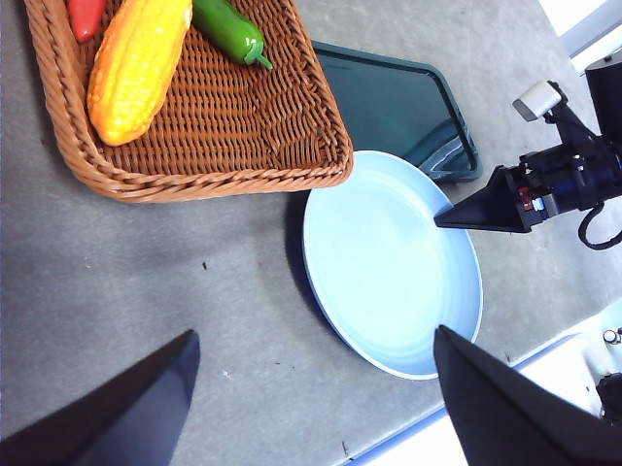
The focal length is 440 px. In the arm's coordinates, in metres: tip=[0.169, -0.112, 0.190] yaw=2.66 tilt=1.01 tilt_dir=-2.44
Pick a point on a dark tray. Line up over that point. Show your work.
Dark tray: pixel (389, 107)
Where the gripper would land: (163, 424)
Error right in the picture ≈ 0.185 m
Error up in the picture ≈ 0.338 m
Picture right, in the arm's axes = (cos(yaw), sin(yaw)) = (cos(2.66), sin(2.66)) = (-0.886, 0.463)
Picture up, in the arm's axes = (-sin(yaw), cos(yaw)) = (-0.463, -0.886)
Move = error right × picture right + error up × picture up = 0.185 × (-0.886, 0.463) + 0.338 × (-0.463, -0.886) = (-0.320, -0.214) m
Target = tip + move = (0.169, -0.112) + (-0.320, -0.214) = (-0.151, -0.326) m
Length of the move = √((-0.320)² + (-0.214)²) = 0.385 m
Lined up before moving (within 0.02 m)? 0.385 ≥ 0.02, so no
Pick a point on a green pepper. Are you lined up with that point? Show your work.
Green pepper: pixel (232, 31)
Where the gripper would land: (163, 424)
Error right in the picture ≈ -0.010 m, ignoring height (the point only appears right of the landing spot because of the viewpoint)
Error up in the picture ≈ 0.276 m
Picture right, in the arm's axes = (cos(yaw), sin(yaw)) = (cos(2.66), sin(2.66)) = (-0.886, 0.463)
Picture up, in the arm's axes = (-sin(yaw), cos(yaw)) = (-0.463, -0.886)
Move = error right × picture right + error up × picture up = -0.010 × (-0.886, 0.463) + 0.276 × (-0.463, -0.886) = (-0.119, -0.249) m
Target = tip + move = (0.169, -0.112) + (-0.119, -0.249) = (0.050, -0.361) m
Length of the move = √((-0.119)² + (-0.249)²) = 0.276 m
Lined up (within 0.02 m)? 0.276 ≥ 0.02, so no
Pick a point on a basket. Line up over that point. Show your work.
Basket: pixel (252, 127)
Where the gripper would land: (163, 424)
Error right in the picture ≈ 0.026 m
Error up in the picture ≈ 0.221 m
Picture right, in the arm's axes = (cos(yaw), sin(yaw)) = (cos(2.66), sin(2.66)) = (-0.886, 0.463)
Picture up, in the arm's axes = (-sin(yaw), cos(yaw)) = (-0.463, -0.886)
Move = error right × picture right + error up × picture up = 0.026 × (-0.886, 0.463) + 0.221 × (-0.463, -0.886) = (-0.125, -0.184) m
Target = tip + move = (0.169, -0.112) + (-0.125, -0.184) = (0.044, -0.296) m
Length of the move = √((-0.125)² + (-0.184)²) = 0.222 m
Lined up before moving (within 0.02 m)? 0.222 ≥ 0.02, so no
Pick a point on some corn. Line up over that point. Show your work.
Corn: pixel (135, 63)
Where the gripper would land: (163, 424)
Error right in the picture ≈ -0.067 m
Error up in the picture ≈ 0.191 m
Picture right, in the arm's axes = (cos(yaw), sin(yaw)) = (cos(2.66), sin(2.66)) = (-0.886, 0.463)
Picture up, in the arm's axes = (-sin(yaw), cos(yaw)) = (-0.463, -0.886)
Move = error right × picture right + error up × picture up = -0.067 × (-0.886, 0.463) + 0.191 × (-0.463, -0.886) = (-0.029, -0.200) m
Target = tip + move = (0.169, -0.112) + (-0.029, -0.200) = (0.140, -0.312) m
Length of the move = √((-0.029)² + (-0.200)²) = 0.202 m
Lined up before moving (within 0.02 m)? 0.202 ≥ 0.02, so no
